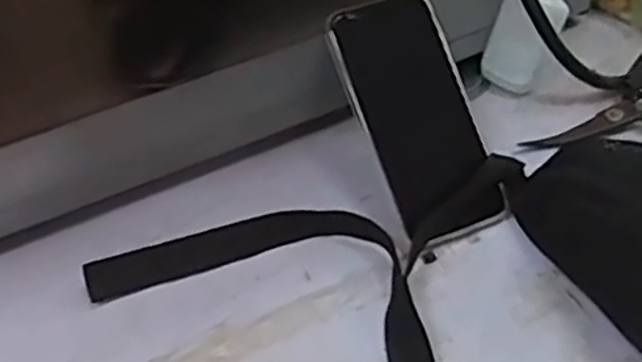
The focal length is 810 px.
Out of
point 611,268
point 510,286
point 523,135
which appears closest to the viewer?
point 611,268

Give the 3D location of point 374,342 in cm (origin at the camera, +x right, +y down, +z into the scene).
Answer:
(3.1, 9.5, 47.6)

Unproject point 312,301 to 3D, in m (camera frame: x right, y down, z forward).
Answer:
(-0.005, 0.074, 0.502)

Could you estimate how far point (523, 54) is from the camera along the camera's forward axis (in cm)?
61.6

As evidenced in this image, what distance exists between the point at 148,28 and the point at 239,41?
0.060 metres

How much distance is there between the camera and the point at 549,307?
495mm

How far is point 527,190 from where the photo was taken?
0.520 metres

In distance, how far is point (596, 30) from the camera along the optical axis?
708 mm

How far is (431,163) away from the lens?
532 millimetres

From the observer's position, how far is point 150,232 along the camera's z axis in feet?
1.802

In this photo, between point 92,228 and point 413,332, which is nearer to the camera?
point 413,332

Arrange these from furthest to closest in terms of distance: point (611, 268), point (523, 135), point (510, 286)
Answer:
point (523, 135), point (510, 286), point (611, 268)

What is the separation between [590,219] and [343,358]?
0.162 m

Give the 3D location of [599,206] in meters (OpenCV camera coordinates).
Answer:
(0.157, 0.014, 0.457)

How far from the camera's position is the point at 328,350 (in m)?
0.476

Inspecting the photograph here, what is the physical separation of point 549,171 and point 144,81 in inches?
10.08

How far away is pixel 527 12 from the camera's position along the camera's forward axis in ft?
1.957

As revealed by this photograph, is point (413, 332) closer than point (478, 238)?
Yes

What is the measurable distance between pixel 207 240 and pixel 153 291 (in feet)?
0.151

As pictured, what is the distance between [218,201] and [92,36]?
14.1 centimetres

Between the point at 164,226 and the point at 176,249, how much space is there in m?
0.045

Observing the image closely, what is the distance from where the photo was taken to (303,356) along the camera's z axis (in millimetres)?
474

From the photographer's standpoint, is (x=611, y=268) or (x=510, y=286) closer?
(x=611, y=268)
